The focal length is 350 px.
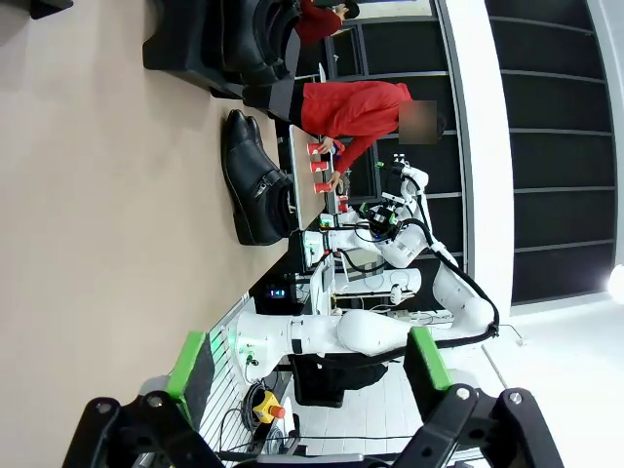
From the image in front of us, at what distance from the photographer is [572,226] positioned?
4061mm

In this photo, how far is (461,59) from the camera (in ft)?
12.62

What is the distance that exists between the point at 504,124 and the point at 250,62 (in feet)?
14.80

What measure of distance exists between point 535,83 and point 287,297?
413.7 cm

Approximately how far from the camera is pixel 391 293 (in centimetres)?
322.7

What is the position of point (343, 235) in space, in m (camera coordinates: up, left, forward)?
(0.024, -0.192, 2.097)

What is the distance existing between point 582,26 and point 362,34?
3322 millimetres

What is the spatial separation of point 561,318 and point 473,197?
2211 millimetres

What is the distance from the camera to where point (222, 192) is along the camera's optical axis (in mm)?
634

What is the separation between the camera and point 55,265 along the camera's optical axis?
0.814 feet

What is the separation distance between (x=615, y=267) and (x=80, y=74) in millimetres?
5930

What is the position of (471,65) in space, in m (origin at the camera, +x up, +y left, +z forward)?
(2.227, -2.051, 3.837)

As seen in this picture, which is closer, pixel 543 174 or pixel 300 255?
pixel 300 255

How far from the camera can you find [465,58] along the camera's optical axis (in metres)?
3.83

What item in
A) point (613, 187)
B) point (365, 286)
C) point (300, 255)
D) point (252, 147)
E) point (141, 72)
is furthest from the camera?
point (613, 187)

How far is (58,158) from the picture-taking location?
0.26 metres

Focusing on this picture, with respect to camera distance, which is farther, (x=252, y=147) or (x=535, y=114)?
(x=535, y=114)

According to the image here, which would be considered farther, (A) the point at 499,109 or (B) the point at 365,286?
(A) the point at 499,109

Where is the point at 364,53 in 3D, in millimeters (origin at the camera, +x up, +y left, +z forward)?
(2515, -711, 4288)

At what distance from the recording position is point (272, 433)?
1.00 metres

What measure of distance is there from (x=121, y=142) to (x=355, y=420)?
3.21 metres

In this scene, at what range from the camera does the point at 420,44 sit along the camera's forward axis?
4.12 metres

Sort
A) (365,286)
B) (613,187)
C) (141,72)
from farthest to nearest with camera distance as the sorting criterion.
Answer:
(613,187) → (365,286) → (141,72)
